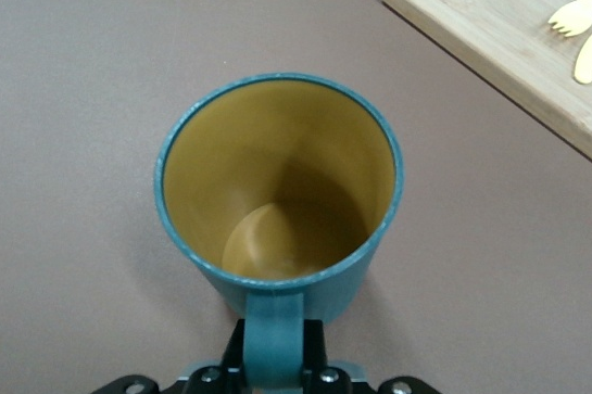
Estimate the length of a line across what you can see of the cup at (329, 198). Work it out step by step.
Physical span ≈ 7.5 cm
Edge pixels: (200, 269), (401, 160)
Apparent span = √((401 - 200)² + (269 - 160)²) = 229 px
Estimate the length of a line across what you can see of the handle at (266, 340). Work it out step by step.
Physical span ≈ 1.7 cm
Edge pixels: (245, 340), (302, 341)
Apparent span = √((302 - 245)² + (341 - 340)²) = 57 px
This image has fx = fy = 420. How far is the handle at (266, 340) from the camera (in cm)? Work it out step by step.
Distance from the camera = focal length × physical span / apparent span = 420 × 1.7 / 57 = 12.5 cm
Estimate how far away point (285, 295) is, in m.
0.132
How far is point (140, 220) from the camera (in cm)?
23.5
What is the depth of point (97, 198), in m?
0.240
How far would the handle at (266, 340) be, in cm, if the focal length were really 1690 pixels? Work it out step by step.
Distance from the camera = focal length × physical span / apparent span = 1690 × 1.7 / 57 = 50.4 cm
